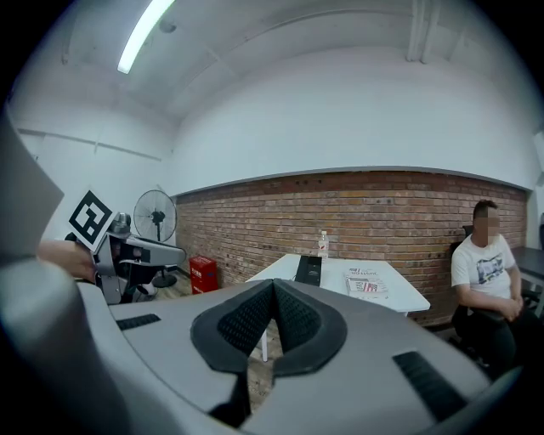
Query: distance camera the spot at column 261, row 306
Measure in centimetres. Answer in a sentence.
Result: Relative to the camera, the spot at column 261, row 306 sits at a depth of 9 centimetres.
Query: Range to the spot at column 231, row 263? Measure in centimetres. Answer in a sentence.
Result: Seen from the camera, the spot at column 231, row 263 lies at a depth of 142 centimetres.
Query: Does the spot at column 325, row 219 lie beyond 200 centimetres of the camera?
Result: no
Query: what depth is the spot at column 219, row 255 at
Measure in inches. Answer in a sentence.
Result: The spot at column 219, row 255 has a depth from the camera of 60 inches.
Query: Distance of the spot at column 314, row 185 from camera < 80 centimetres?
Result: no
